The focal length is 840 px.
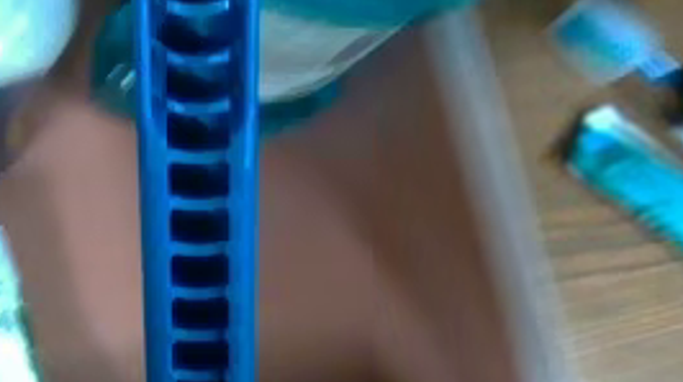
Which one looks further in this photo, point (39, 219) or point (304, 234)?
point (304, 234)

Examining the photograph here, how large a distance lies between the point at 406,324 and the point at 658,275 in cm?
14.2

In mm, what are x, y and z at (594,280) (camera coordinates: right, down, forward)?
(99, 36, 351)

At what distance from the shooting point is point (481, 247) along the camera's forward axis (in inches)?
9.22

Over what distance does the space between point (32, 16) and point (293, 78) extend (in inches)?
3.40

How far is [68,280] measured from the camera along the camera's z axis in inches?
9.96

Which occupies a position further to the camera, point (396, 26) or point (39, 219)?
point (39, 219)

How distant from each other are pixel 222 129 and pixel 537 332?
164 mm

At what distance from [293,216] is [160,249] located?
217 mm

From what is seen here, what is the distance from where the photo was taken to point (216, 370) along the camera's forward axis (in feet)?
0.27

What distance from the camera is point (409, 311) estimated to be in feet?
0.89

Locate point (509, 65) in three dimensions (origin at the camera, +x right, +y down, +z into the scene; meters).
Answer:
(0.067, -0.052, 0.361)

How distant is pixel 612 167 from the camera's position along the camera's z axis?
1.176ft

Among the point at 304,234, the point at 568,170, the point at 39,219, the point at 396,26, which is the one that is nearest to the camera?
the point at 396,26

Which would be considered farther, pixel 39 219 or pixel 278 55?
pixel 39 219

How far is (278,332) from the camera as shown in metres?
0.28

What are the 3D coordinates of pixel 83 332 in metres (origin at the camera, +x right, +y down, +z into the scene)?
(-0.081, 0.044, 0.251)

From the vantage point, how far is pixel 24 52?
169 mm

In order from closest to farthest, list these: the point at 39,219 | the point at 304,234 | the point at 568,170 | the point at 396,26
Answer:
the point at 396,26
the point at 39,219
the point at 304,234
the point at 568,170

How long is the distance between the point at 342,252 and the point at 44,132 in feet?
0.37

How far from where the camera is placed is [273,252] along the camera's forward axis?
288 millimetres

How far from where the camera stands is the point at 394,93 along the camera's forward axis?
0.867 ft
